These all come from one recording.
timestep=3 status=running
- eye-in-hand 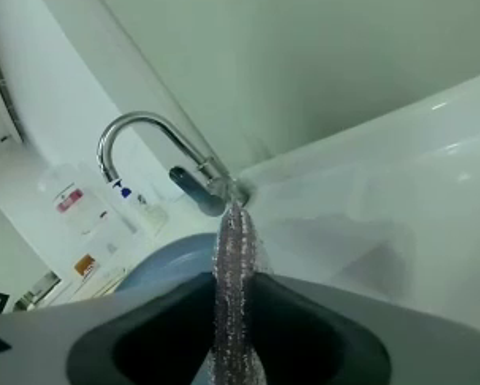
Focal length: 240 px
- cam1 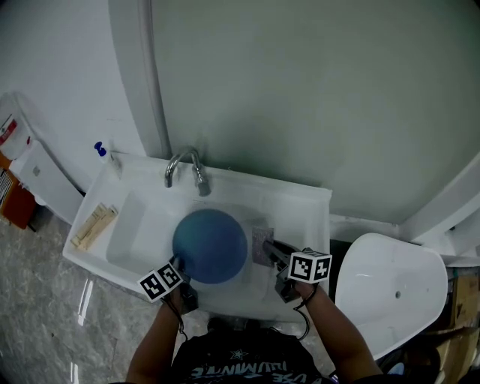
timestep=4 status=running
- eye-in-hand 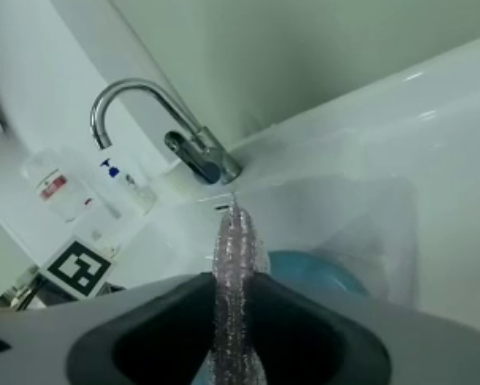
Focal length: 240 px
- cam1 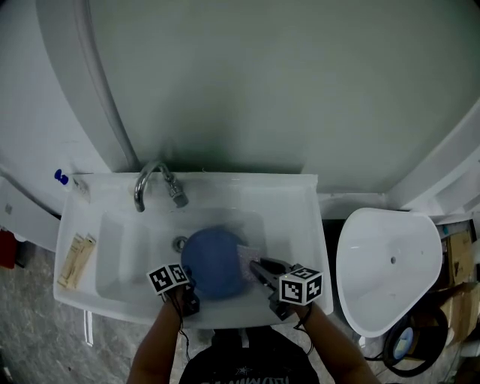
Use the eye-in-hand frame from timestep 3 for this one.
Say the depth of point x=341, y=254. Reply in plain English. The distance from the camera to point x=341, y=254 is 25.8 cm.
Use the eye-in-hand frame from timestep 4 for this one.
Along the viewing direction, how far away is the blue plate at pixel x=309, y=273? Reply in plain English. The camera depth at the blue plate at pixel x=309, y=273 is 31.6 cm.
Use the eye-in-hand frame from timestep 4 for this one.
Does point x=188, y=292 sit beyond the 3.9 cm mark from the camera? Yep.
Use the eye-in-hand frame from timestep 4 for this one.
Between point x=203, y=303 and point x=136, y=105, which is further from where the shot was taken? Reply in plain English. Of the pair point x=136, y=105 and point x=203, y=303, the one farther out is point x=136, y=105.
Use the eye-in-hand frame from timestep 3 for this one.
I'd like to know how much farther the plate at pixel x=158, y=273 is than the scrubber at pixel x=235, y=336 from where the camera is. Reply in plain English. Measured from the camera, the plate at pixel x=158, y=273 sits behind the scrubber at pixel x=235, y=336 by 20.7 cm.
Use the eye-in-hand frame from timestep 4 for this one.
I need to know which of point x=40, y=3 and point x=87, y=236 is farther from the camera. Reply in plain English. Comparing point x=40, y=3 with point x=87, y=236, the object at greater depth is point x=87, y=236.
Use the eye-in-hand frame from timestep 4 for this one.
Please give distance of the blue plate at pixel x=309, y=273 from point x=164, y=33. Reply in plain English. The blue plate at pixel x=309, y=273 and point x=164, y=33 sit about 63.7 cm from each other.
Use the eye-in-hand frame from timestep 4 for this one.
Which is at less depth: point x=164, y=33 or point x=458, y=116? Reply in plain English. Of point x=164, y=33 and point x=458, y=116, the shallower in depth is point x=458, y=116.
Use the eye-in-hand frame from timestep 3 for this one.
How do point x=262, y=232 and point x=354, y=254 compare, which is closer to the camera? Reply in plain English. In the comparison between point x=262, y=232 and point x=354, y=254, the closer to the camera is point x=354, y=254.
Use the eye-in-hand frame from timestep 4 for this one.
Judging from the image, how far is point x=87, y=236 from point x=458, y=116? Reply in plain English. The 3D distance between point x=87, y=236 and point x=458, y=116 comes to 163.8 cm.
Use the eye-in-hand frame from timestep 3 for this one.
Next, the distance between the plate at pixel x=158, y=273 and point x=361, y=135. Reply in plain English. The distance from the plate at pixel x=158, y=273 to point x=361, y=135 is 32.3 cm.
